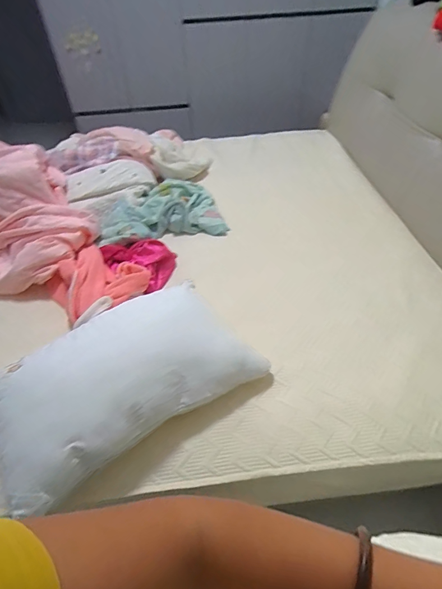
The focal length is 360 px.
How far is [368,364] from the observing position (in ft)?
3.393

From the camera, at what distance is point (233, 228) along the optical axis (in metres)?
1.547

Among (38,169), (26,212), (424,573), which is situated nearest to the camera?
(424,573)

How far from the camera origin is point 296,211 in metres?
1.712

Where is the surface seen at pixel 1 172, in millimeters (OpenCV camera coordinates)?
(-908, -506, 1497)

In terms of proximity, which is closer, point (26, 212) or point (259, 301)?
point (259, 301)

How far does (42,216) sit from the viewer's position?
135.5 cm

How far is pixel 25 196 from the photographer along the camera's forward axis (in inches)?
54.31

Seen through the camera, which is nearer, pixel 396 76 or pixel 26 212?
pixel 26 212

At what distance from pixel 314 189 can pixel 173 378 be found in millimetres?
1320

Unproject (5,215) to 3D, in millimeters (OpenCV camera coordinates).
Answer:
(-835, -307, 1398)

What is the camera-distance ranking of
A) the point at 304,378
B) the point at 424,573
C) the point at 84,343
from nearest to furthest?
the point at 424,573 → the point at 84,343 → the point at 304,378

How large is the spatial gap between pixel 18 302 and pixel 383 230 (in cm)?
146.0

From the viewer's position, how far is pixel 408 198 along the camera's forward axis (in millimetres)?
1517

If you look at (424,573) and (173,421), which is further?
(173,421)

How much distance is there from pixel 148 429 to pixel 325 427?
440 mm

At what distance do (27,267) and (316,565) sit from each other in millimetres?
1257

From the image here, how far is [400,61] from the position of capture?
5.673ft

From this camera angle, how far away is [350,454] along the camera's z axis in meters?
0.864

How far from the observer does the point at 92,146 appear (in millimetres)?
1891

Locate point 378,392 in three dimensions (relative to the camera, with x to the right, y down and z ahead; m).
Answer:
(0.422, 0.264, 0.969)

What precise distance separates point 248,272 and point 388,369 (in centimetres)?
57.0

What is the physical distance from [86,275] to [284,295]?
0.679 meters
